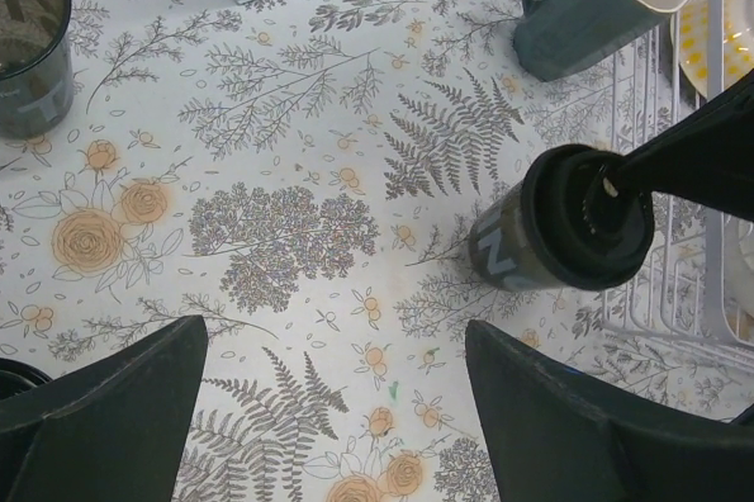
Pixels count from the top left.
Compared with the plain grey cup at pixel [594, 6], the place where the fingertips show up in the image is lower.
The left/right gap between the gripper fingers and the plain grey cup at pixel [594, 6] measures 18.5 centimetres right.
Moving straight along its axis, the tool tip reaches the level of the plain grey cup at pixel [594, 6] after 29.4 centimetres.
